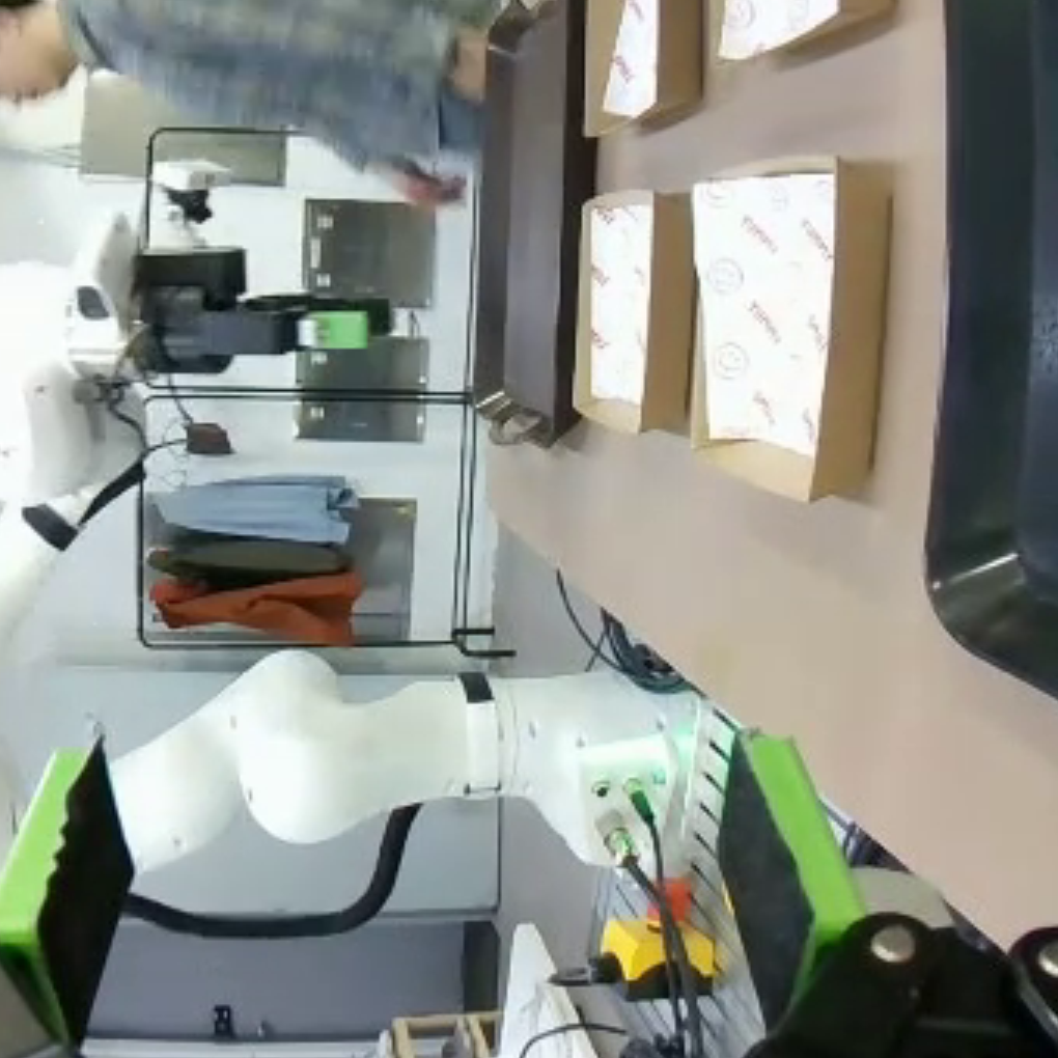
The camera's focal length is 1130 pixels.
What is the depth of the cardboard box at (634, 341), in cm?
68.0
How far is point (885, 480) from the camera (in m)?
0.432
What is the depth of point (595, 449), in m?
0.806
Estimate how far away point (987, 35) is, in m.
0.330
